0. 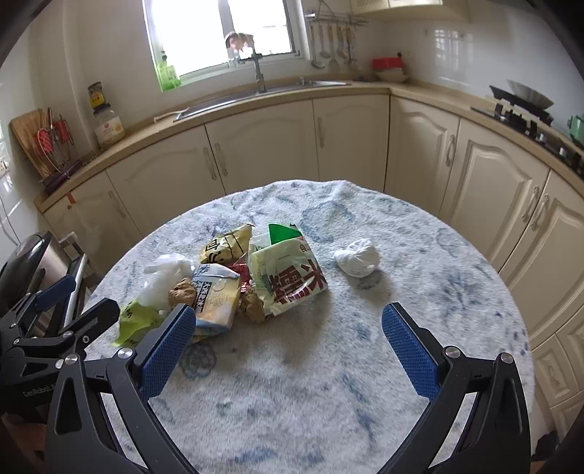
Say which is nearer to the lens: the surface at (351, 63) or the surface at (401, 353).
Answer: The surface at (401, 353), I think.
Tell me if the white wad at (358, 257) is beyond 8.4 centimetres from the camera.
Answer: Yes.
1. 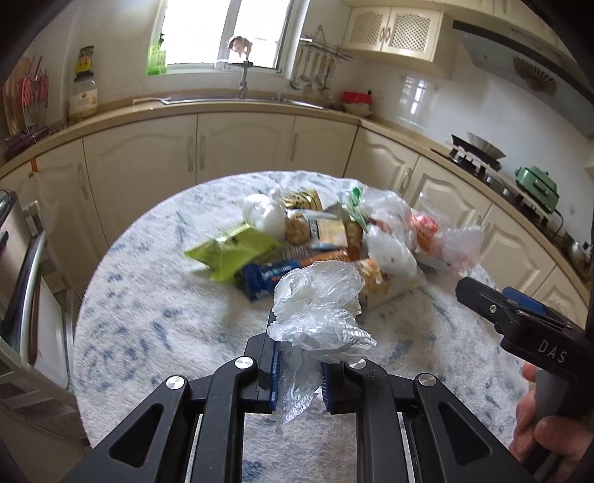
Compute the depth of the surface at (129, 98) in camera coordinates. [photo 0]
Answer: Approximately 80.6 centimetres.
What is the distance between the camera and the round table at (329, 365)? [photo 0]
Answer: 15.3 centimetres or so.
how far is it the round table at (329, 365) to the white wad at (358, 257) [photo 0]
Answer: Roughly 9.6 centimetres in a straight line.
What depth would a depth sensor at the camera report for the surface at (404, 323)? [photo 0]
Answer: That's 8.5 centimetres.
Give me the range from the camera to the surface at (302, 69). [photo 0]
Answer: Roughly 108.0 centimetres from the viewpoint.
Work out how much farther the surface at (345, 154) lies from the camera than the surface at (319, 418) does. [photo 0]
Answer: Just about 83.3 centimetres.
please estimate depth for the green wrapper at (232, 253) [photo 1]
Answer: The camera is 18.3 centimetres from the green wrapper at (232, 253).
